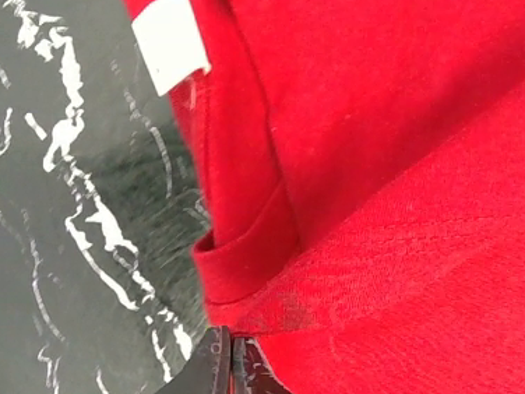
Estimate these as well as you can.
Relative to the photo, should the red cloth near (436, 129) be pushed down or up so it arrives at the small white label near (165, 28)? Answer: up
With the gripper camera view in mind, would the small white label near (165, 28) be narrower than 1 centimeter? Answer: no
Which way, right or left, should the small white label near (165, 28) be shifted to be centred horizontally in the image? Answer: right
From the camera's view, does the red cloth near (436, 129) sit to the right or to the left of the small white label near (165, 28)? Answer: right
